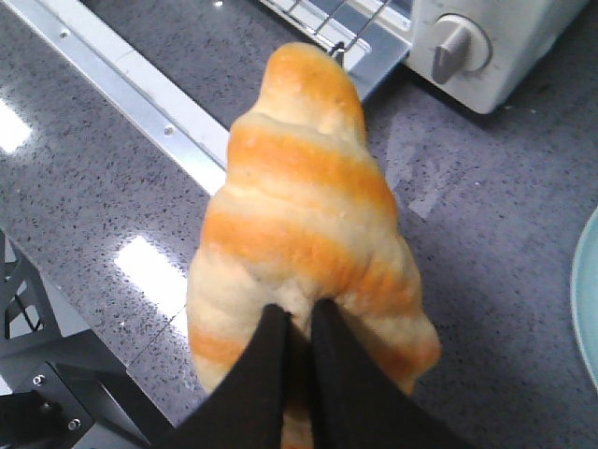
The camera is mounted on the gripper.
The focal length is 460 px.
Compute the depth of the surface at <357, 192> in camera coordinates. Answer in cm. Somewhere near 12cm.
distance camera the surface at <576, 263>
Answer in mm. Somewhere near 271mm.
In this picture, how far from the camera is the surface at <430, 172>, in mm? 320mm.
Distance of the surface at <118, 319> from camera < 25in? yep
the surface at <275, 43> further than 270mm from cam yep
